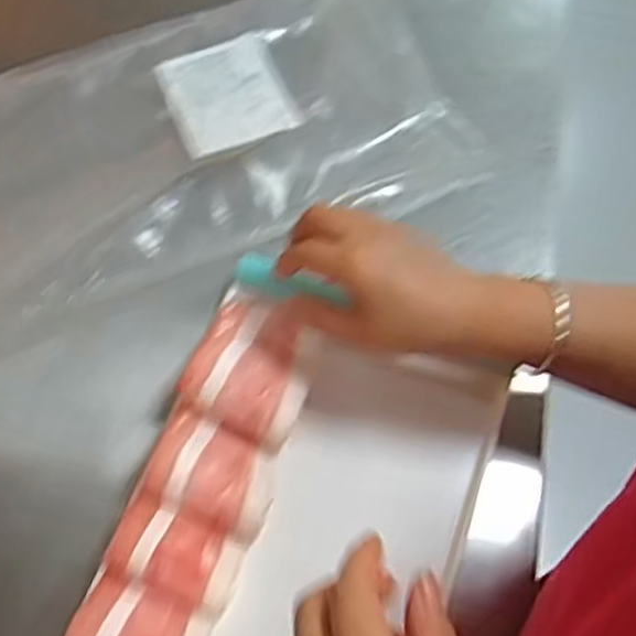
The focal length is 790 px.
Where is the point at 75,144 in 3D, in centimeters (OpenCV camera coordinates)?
(-17.6, -12.6, 57.1)

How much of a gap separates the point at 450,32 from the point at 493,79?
5.3 cm

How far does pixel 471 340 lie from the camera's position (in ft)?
1.407

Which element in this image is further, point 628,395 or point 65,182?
point 65,182

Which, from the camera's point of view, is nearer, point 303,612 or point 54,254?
point 303,612

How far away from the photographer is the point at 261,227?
54.3 centimetres

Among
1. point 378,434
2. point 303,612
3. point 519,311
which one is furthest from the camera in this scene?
point 378,434

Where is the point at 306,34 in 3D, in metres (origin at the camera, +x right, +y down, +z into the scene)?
(-0.009, -0.219, 0.618)

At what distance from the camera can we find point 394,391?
0.504 metres

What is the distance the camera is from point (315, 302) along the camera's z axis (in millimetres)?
450

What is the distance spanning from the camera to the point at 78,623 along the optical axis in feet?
1.403

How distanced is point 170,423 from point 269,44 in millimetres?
308

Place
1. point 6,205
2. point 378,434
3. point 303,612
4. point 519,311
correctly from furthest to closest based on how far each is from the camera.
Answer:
1. point 6,205
2. point 378,434
3. point 519,311
4. point 303,612

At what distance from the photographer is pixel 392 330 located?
43.1cm

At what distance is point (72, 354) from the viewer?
0.563m

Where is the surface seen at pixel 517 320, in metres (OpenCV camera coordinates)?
(0.107, 0.001, 0.424)

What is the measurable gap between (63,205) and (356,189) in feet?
0.677

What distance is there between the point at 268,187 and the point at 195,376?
0.509 feet

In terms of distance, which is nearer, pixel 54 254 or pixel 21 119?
pixel 54 254

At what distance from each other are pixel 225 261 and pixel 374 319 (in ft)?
0.486

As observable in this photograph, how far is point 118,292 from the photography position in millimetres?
541

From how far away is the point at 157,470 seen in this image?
462 millimetres

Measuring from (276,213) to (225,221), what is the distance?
0.125 feet
